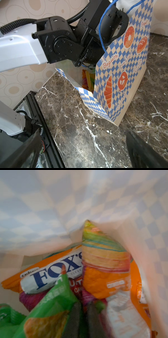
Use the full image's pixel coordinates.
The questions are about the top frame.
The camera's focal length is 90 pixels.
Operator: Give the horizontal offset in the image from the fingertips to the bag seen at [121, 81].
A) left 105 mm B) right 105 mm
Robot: B)
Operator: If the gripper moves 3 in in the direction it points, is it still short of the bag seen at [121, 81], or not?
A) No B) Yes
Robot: B)
